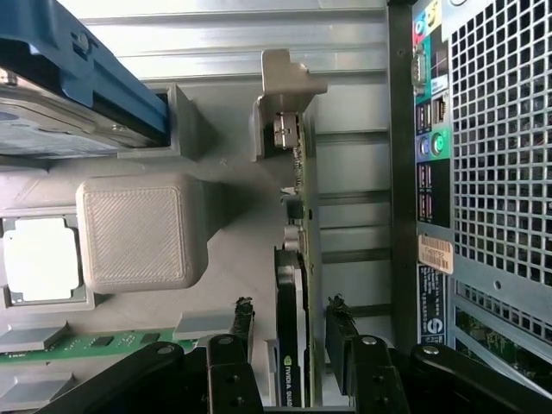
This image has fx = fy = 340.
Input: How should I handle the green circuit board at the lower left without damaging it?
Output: Hold it gently by its edges and avoid touching the chips or metal contacts.
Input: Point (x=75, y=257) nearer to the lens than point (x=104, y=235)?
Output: no
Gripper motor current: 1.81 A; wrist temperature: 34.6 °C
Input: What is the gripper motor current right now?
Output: 1.81 A
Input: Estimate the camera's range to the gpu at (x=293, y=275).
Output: Around 0.151 m.
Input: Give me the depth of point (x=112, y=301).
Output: Roughly 0.220 m.
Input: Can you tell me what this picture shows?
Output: A black robot gripper is positioned around a graphics card, with other computer parts on a grey surface and a computer case with a metal mesh panel on the right.
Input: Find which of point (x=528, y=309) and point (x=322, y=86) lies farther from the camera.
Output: Point (x=528, y=309) lies farther out.
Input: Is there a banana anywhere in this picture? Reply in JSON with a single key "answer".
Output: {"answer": "no"}
